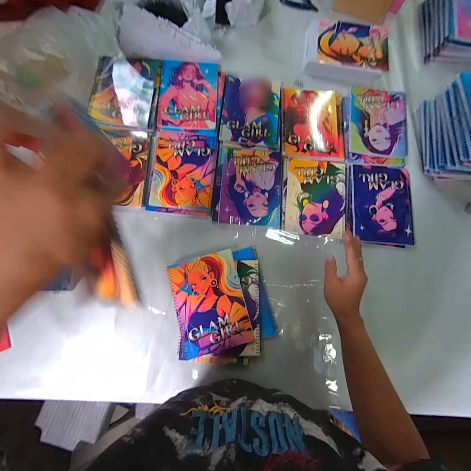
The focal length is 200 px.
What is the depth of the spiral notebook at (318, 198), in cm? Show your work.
Opposite edges: (315, 160), (315, 236)
Actual size ≈ 18.7 cm
Size in pixels = 236 − 160 = 76 px
Distance = focal length × actual size ÷ size in pixels = 200 × 18.7 ÷ 76 = 49.2 cm
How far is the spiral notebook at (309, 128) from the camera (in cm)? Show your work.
Opposite edges: (312, 90), (312, 158)
Actual size ≈ 17.8 cm
Size in pixels = 158 − 90 = 68 px
Distance = focal length × actual size ÷ size in pixels = 200 × 17.8 ÷ 68 = 52.4 cm
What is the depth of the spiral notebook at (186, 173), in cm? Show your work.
Opposite edges: (188, 132), (178, 213)
Actual size ≈ 20.0 cm
Size in pixels = √((188 − 178)² + (213 − 132)²) = 82 px
Distance = focal length × actual size ÷ size in pixels = 200 × 20.0 ÷ 82 = 48.8 cm
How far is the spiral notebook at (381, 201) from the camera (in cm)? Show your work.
Opposite edges: (381, 166), (381, 244)
Actual size ≈ 19.3 cm
Size in pixels = 244 − 166 = 78 px
Distance = focal length × actual size ÷ size in pixels = 200 × 19.3 ÷ 78 = 49.5 cm
